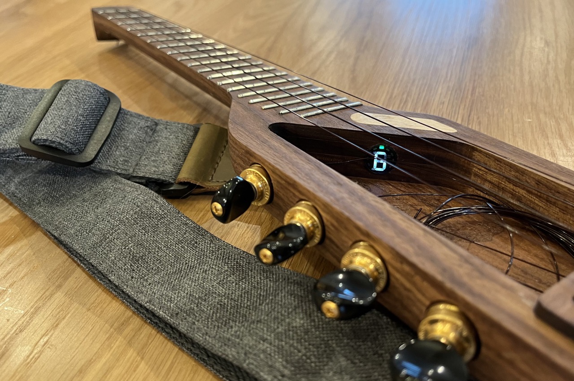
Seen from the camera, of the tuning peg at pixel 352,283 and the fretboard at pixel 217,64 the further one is the fretboard.
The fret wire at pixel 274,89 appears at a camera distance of 36.2 cm.
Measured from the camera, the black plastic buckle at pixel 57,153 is 34.5 cm away.
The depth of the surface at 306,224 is 27.2 cm.
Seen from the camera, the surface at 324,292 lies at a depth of 24.4 cm.
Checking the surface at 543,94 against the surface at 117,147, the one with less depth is the surface at 117,147.
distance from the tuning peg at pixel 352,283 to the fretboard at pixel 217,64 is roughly 21.0 cm
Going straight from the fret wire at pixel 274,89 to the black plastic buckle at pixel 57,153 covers 12.6 cm.
